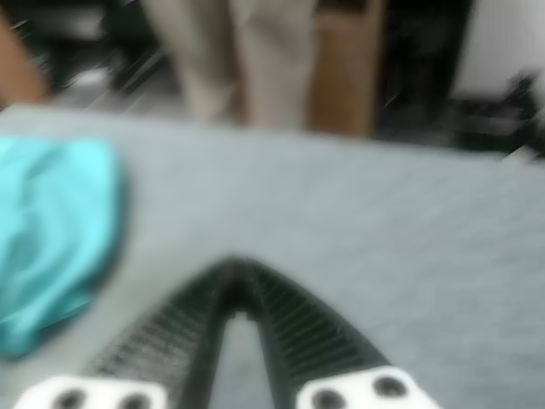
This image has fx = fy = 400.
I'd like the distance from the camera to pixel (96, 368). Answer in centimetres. From where the picture was taken, pixel (96, 368) is about 8.3 cm away.
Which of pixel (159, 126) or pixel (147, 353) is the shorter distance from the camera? Of pixel (159, 126) and pixel (147, 353), the one in front from the camera's view is pixel (147, 353).
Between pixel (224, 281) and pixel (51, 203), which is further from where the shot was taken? Given pixel (51, 203) and pixel (224, 281), the farther one from the lens is pixel (51, 203).
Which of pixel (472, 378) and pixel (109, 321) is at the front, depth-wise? Looking at pixel (472, 378) and pixel (109, 321), the camera sits closer to pixel (472, 378).
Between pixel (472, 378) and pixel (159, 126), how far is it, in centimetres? The segment joining pixel (159, 126) and pixel (472, 378) has a length of 52.2 cm.
